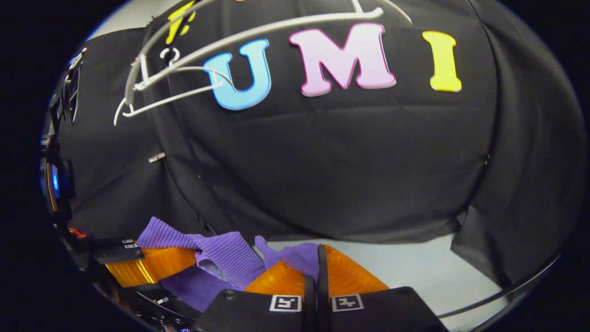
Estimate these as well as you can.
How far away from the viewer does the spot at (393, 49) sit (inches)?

18.6 in.

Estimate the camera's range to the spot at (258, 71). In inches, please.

24.8 in.

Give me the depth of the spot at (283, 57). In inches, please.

23.1 in.

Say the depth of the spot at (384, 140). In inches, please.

26.3 in.

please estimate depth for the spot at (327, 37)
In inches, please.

20.0 in.

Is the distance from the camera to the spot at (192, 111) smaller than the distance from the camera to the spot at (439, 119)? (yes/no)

No.

